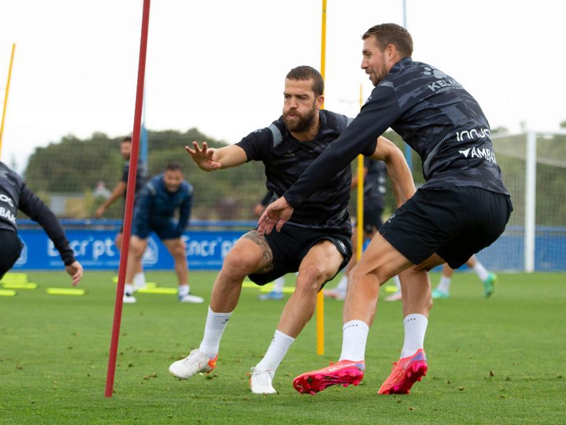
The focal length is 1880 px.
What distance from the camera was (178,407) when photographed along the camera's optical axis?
29.7 feet

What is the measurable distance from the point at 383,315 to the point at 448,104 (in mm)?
11771

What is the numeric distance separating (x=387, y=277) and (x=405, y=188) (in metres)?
1.63

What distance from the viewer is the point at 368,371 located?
1225 cm

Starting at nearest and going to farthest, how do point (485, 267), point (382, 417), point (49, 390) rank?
point (382, 417) → point (49, 390) → point (485, 267)

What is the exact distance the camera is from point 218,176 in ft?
154

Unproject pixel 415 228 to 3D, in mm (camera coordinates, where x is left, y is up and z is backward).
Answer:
(-648, -80, -9204)

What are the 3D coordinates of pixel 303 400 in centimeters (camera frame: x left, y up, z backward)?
(-11, -98, -978)

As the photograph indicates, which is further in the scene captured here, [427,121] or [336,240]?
[336,240]

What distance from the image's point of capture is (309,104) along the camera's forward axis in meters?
10.9

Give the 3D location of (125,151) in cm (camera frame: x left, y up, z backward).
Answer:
(229, 89, -2730)

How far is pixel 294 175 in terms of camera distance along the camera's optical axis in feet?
36.9

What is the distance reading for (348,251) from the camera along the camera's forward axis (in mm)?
11272

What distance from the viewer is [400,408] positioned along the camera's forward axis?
912 cm

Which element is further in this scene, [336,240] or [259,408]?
[336,240]

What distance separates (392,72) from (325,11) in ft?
13.7

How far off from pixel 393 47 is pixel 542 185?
1645 inches

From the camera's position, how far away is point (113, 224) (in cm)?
4196

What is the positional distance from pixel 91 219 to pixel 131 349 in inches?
1125

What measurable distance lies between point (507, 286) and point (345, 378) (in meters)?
24.7

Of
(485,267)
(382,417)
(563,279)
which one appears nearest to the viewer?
(382,417)

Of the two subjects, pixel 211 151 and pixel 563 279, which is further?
pixel 563 279

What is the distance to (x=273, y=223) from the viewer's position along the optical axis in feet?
31.0
